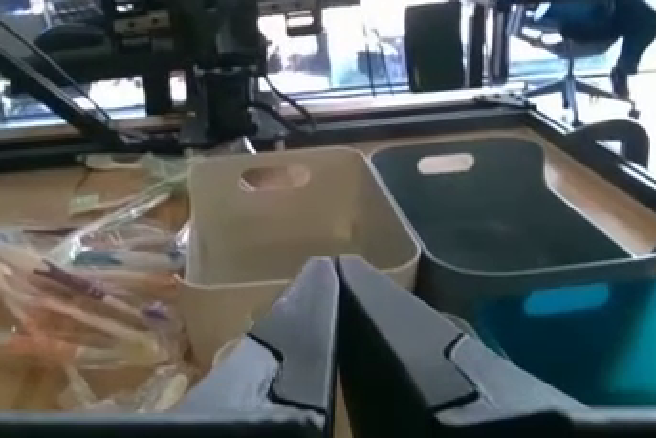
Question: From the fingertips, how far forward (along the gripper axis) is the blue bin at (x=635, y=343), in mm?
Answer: roughly 187 millimeters

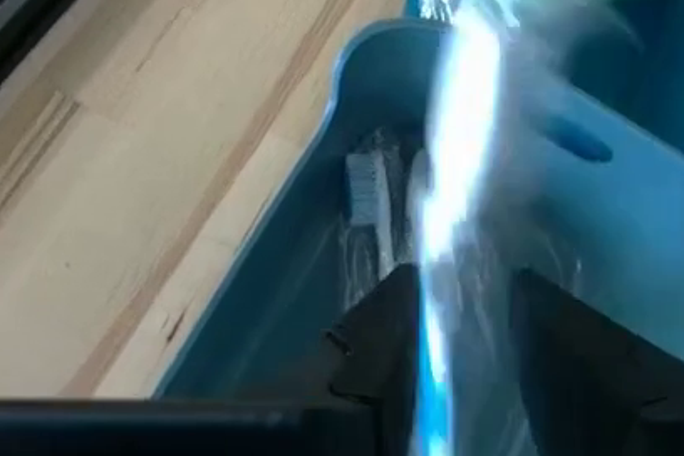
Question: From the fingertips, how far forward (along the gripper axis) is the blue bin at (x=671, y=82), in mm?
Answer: roughly 164 millimeters

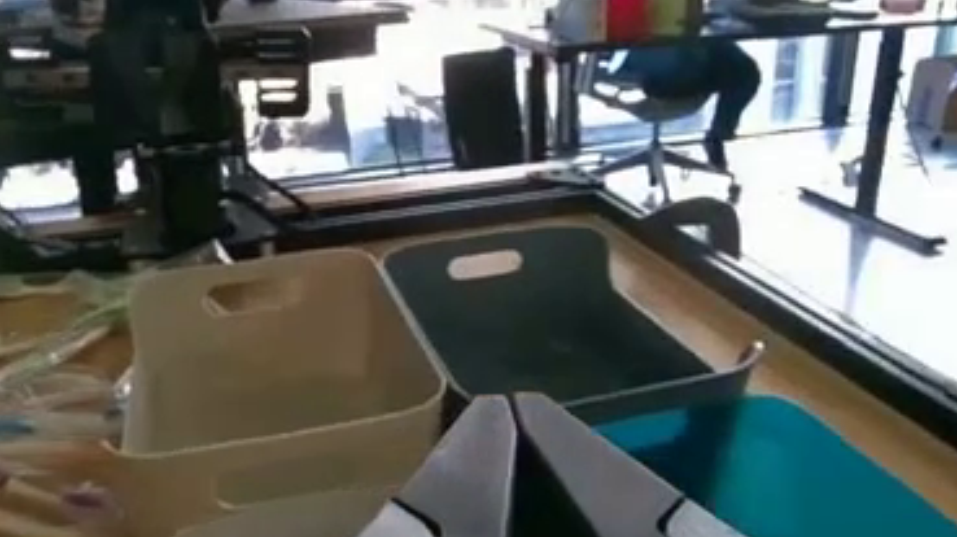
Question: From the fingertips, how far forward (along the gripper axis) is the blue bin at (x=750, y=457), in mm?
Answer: roughly 210 millimeters

